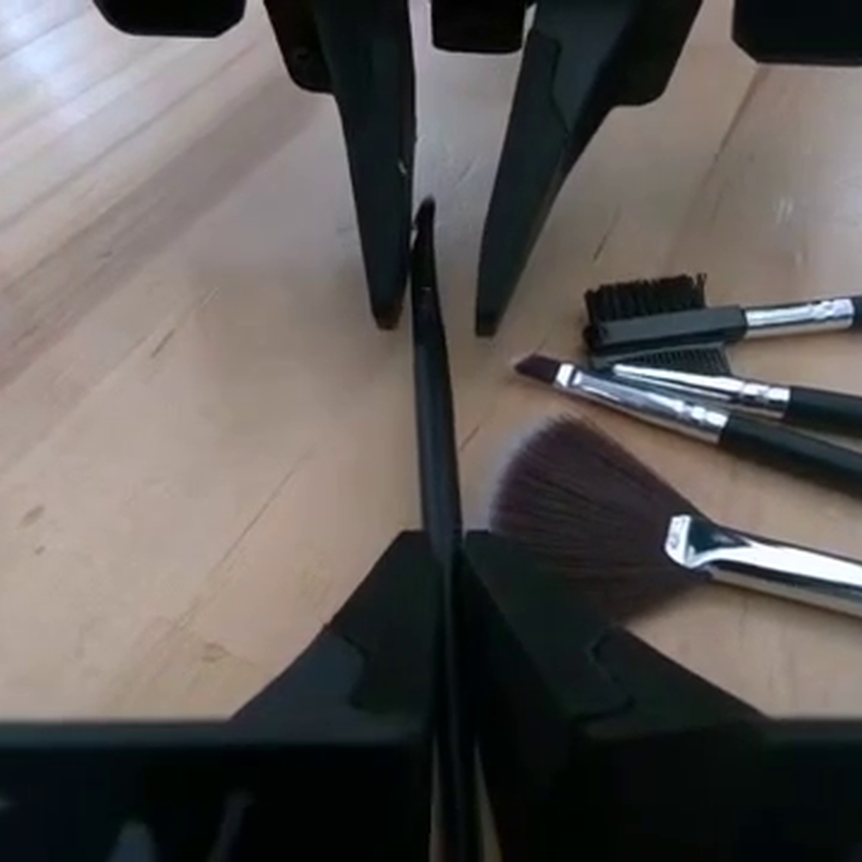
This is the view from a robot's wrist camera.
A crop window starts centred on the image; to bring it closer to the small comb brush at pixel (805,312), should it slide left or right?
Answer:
right
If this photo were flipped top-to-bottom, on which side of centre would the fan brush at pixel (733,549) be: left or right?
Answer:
right
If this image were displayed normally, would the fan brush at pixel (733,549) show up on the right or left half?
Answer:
right
